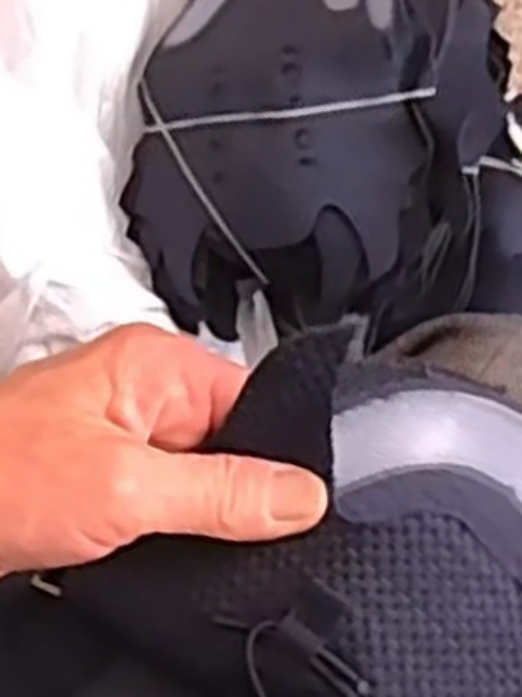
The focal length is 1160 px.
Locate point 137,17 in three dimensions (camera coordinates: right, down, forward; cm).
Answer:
(-8.1, -22.0, 82.9)

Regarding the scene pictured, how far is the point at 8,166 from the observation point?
0.75 metres

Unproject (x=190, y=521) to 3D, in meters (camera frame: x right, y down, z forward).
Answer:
(-0.018, 0.044, 0.299)

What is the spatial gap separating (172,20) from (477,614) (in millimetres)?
638

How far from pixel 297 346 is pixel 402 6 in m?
0.50

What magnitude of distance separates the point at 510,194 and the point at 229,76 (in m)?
0.23

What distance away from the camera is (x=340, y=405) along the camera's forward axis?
0.37 metres

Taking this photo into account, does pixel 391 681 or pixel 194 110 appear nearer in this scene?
pixel 391 681

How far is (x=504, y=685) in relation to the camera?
11.74 inches

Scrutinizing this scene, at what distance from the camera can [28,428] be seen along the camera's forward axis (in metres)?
0.29

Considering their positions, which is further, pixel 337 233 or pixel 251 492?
pixel 337 233

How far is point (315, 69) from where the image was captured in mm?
751

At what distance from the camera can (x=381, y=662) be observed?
293 mm

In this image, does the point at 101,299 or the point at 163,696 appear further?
the point at 101,299

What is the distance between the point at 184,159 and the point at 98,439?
0.52 metres

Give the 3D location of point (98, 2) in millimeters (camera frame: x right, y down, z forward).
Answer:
(-103, -222, 805)

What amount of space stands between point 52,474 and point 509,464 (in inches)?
5.87

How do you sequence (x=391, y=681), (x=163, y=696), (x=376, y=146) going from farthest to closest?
(x=376, y=146) → (x=163, y=696) → (x=391, y=681)

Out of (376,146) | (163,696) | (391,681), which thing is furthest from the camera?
(376,146)

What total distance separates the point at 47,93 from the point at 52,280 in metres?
0.12

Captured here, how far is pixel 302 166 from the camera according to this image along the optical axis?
0.76 metres

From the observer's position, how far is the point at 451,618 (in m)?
0.30

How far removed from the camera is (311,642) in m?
0.29
